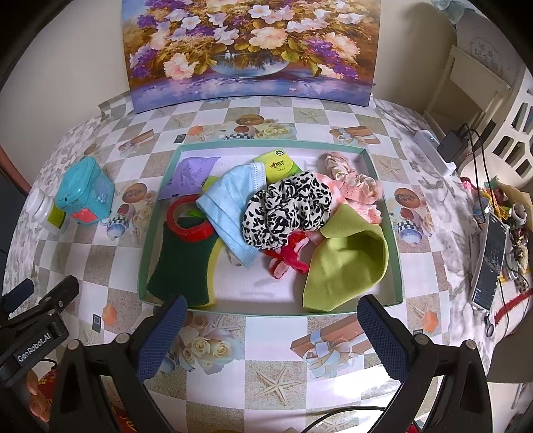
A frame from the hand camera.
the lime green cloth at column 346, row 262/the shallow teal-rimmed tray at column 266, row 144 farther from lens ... the shallow teal-rimmed tray
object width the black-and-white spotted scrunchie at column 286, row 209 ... 51 mm
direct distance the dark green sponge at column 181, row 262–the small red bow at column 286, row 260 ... 109 mm
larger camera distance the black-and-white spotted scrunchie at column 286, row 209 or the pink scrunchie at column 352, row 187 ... the pink scrunchie
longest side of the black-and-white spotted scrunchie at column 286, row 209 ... 98 mm
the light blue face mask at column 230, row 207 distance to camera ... 189 mm
